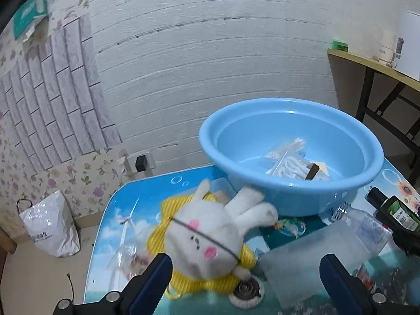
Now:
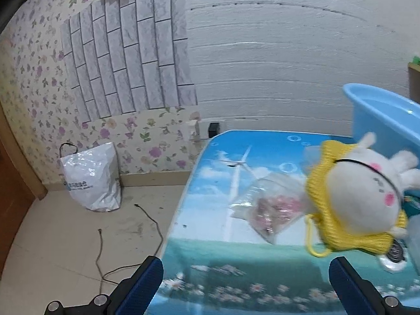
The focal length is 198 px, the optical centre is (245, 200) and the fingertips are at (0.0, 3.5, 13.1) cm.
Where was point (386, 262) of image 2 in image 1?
[234, 300]
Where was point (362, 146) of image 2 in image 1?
[196, 198]
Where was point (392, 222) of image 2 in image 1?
[229, 266]
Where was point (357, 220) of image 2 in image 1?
[187, 272]
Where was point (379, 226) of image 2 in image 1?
[209, 274]
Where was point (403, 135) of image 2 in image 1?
[235, 176]
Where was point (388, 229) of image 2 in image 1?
[230, 272]
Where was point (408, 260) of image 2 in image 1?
[265, 294]
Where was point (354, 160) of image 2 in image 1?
[177, 219]
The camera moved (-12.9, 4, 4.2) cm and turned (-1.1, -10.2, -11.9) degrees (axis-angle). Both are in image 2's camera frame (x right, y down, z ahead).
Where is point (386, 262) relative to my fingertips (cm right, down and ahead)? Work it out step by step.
Match in image 1: (234, 300)
Lens distortion: too large to triangulate
Depth ≈ 14.4 cm
Right of the camera ≈ 13.1 cm
Down from the camera ≈ 5.7 cm
Offset = (right, down, depth) - fingertips = (13.1, 5.7, 14.4) - (0.0, 3.5, 13.1) = (13.1, 2.2, 1.3) cm
If I closed now, would that point be between the fingertips? no
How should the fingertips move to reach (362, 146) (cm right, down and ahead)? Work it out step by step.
Match in image 1: (196, 198)
Lens distortion: too large to triangulate
Depth ≈ 17.1 cm
Right of the camera ≈ 11.9 cm
Down from the camera ≈ -5.5 cm
Offset = (right, down, depth) - fingertips = (11.9, -5.5, 17.1) - (0.0, 3.5, 13.1) = (11.9, -9.0, 4.0) cm
If I closed now, would that point be between the fingertips? no
